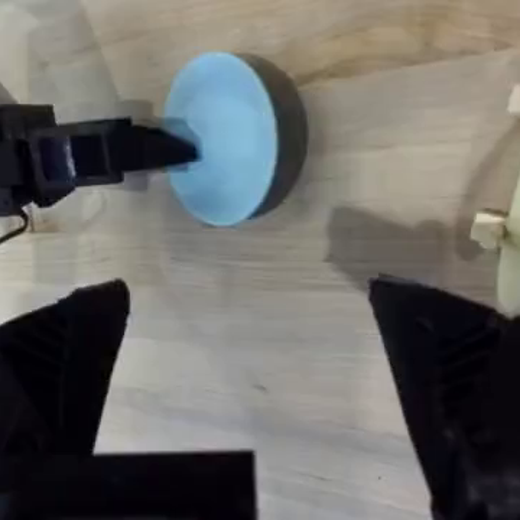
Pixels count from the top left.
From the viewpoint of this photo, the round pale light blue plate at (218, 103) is 14 inches away.
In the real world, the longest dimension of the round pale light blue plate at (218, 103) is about 4 inches.
